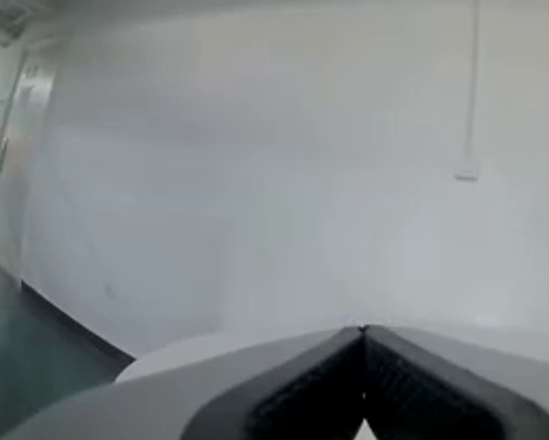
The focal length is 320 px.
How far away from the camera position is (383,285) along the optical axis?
48.02 inches

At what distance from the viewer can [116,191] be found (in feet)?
6.44

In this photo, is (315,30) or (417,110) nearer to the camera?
(417,110)

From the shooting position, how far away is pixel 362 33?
1.28 metres

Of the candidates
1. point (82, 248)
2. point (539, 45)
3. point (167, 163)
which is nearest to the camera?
point (539, 45)

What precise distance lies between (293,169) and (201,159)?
52.1 centimetres

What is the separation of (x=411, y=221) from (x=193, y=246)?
3.459 ft

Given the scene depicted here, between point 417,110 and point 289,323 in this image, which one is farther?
point 289,323

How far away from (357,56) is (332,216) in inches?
28.82

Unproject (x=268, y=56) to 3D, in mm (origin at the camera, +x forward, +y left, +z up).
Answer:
(1505, 62, 808)

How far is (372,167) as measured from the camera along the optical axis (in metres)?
1.25

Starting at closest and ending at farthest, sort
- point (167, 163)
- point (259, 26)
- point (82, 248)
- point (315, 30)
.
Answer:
point (315, 30), point (259, 26), point (167, 163), point (82, 248)

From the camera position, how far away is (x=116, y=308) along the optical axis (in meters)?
1.94

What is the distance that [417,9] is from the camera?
1158 mm

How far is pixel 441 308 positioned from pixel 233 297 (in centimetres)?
91.4

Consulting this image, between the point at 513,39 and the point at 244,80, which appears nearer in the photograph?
the point at 513,39

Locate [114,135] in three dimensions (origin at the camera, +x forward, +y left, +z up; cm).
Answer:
(201.3, 103.6, 50.3)

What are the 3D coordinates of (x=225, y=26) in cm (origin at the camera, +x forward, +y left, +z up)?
(164.9, 32.2, 106.0)

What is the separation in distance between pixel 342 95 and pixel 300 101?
0.671 feet

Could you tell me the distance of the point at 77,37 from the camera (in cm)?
239.7

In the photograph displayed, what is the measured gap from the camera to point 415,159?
1.17 meters

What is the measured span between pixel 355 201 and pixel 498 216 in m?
0.57

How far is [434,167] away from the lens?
113.0 centimetres
